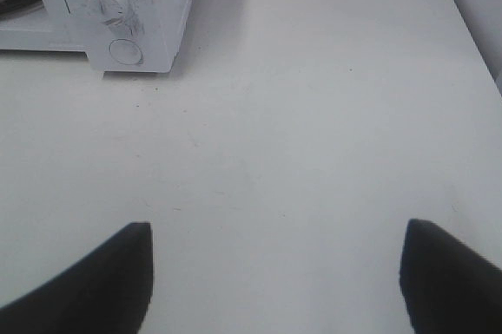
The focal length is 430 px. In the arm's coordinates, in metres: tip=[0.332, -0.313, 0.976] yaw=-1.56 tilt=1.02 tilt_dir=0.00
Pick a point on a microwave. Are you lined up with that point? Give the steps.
Microwave: at (115, 4)
Going straight down, the gripper lands: below the picture
Error right in the picture: about -0.153 m
Error up in the picture: about 0.321 m
Picture right, in the arm's axes = (cos(yaw), sin(yaw)) = (cos(-1.56), sin(-1.56)) = (0.011, -1.000)
Picture up, in the arm's axes = (-sin(yaw), cos(yaw)) = (1.000, 0.011)
Move = error right * picture right + error up * picture up = -0.153 * (0.011, -1.000) + 0.321 * (1.000, 0.011) = (0.319, 0.157) m
Goal = tip + move = (0.332, -0.313) + (0.319, 0.157) = (0.651, -0.156) m
Distance to move = sqrt(0.319^2 + 0.157^2) = 0.356 m
Lined up (within 0.02 m)? 0.356 >= 0.02, so no
